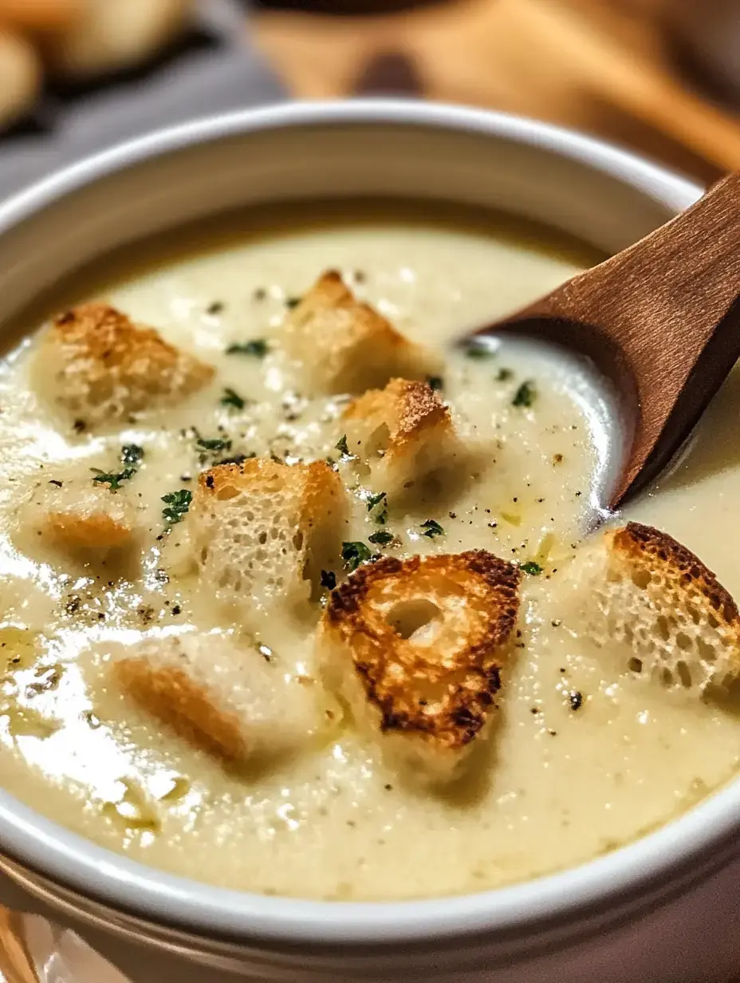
the crouton located at <421, 653> est. width: 2.4cm
